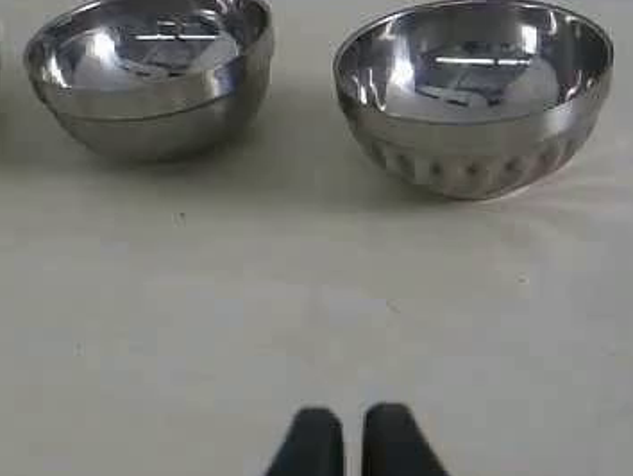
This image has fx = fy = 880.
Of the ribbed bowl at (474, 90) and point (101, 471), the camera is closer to point (101, 471).
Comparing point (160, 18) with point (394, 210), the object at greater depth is point (160, 18).
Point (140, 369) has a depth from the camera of 0.381 m.
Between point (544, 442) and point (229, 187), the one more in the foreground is point (544, 442).
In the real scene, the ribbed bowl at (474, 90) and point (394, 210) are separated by 0.080 m, point to point.
